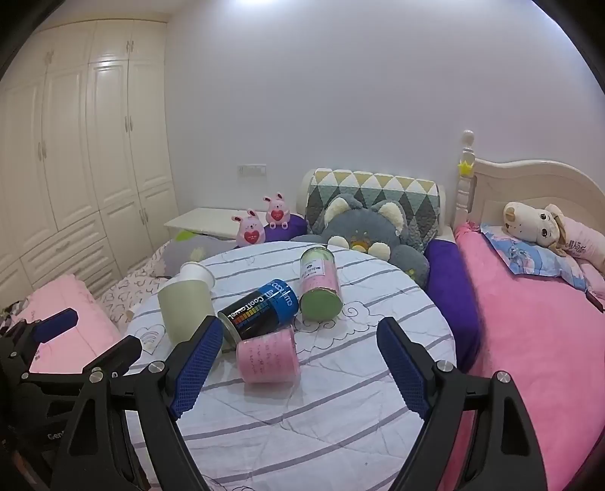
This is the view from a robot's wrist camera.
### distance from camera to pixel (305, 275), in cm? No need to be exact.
Somewhere near 37 centimeters.

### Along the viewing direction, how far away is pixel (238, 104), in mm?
Roughly 1240 millimeters.

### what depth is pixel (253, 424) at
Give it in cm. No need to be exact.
20 centimeters or so.

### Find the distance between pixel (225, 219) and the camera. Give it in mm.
Its depth is about 1503 millimeters.

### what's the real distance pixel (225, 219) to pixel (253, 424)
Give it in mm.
Roughly 1445 millimeters in a straight line.

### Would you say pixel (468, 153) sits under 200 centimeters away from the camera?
Yep.

